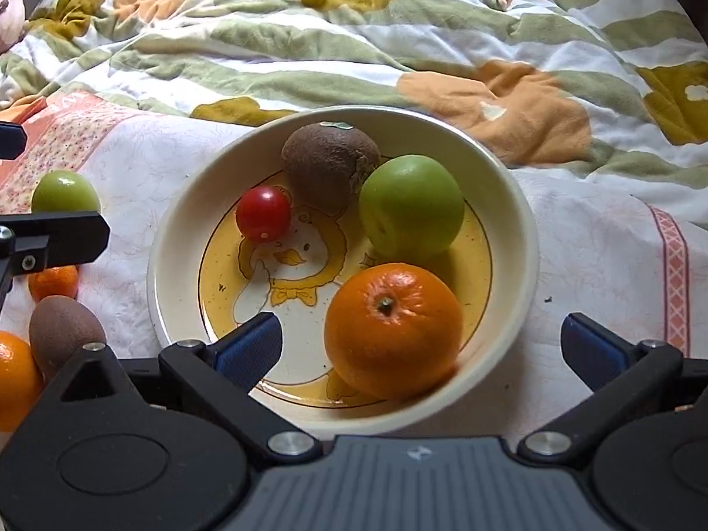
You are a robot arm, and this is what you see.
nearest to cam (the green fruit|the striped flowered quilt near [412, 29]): The green fruit.
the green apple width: 2 inches.
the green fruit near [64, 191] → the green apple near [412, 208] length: 9 inches.
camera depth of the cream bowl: 8 inches.
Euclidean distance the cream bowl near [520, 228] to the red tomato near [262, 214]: 5 inches.
